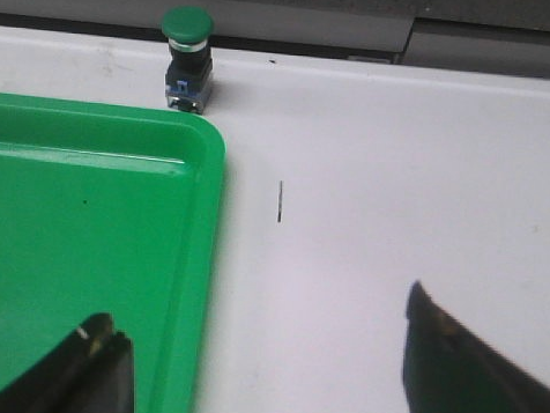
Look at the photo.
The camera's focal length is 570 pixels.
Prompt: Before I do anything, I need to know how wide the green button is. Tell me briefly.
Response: Edge to edge, the green button spans 1.5 in.

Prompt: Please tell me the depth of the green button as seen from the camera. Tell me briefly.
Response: The green button is at a depth of 16.4 in.

